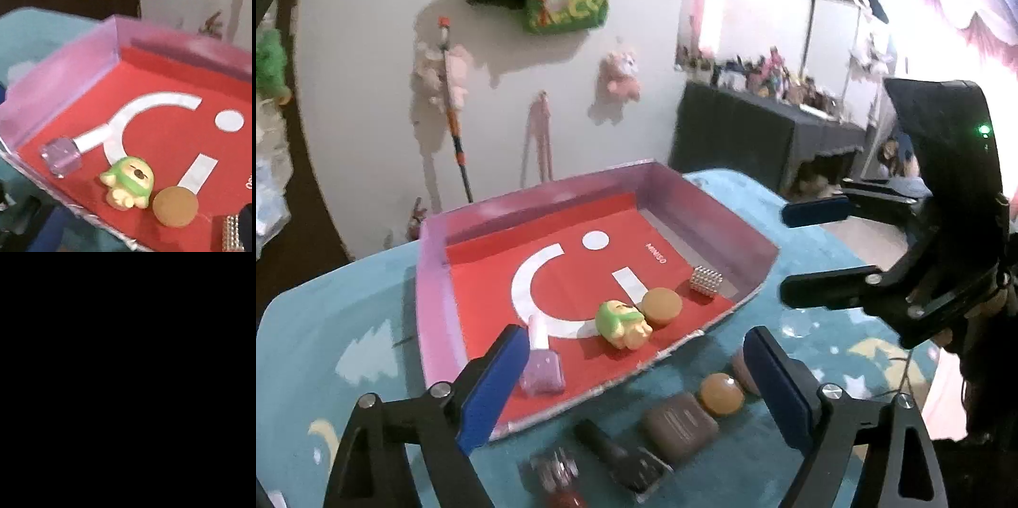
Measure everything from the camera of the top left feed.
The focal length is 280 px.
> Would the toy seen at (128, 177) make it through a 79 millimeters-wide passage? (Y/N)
Y.
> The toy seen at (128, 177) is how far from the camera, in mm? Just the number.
230
